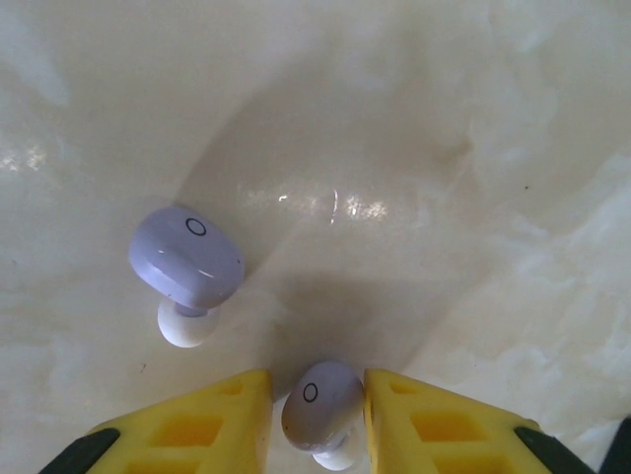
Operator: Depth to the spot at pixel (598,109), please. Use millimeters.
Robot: I'd say 101 mm.
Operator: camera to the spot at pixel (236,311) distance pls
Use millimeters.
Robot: It's about 86 mm away.
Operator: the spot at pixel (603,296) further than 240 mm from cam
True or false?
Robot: False.
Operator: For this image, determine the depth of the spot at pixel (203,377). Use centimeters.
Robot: Roughly 8.8 cm.
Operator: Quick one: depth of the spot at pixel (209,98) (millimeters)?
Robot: Depth: 75 mm.
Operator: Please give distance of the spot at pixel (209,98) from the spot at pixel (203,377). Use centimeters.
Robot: That's roughly 6.0 cm.
